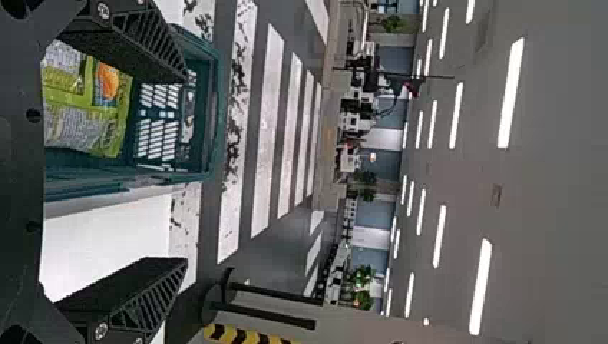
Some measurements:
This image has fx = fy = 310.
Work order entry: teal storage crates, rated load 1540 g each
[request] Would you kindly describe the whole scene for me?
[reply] The view is turned on its side, with two black ridged gripper fingers near a teal crate that holds a shiny green and yellow bag on a white surface. Beyond it is a large room with bright stripes across a dark floor, some green plants and equipment in the background. Long white lights run in rows along the grey ceiling, and a yellow and black striped marking appears near the edge of the view.
[request] Does the camera see the point at [264, 181] at a greater distance than the point at [356, 145]?
[reply] no
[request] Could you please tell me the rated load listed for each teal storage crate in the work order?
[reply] The listed rated load is 1540 g each.
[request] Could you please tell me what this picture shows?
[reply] It is a sideways view from a gripper camera, showing a teal crate with a green and yellow bag inside and a large indoor space with rows of ceiling lights beyond.
[request] How far is the crate at pixel [215, 108] from me, looking through this camera (feet)?
[reply] 1.6 ft
[request] camera to the snack bag at pixel [82, 108] distance pls
In feet, please.
[reply] 1.2 ft
[request] what is distance between the crate at pixel [215, 108] and the snack bag at pixel [82, 108]
In feet, please.
[reply] 0.6 ft
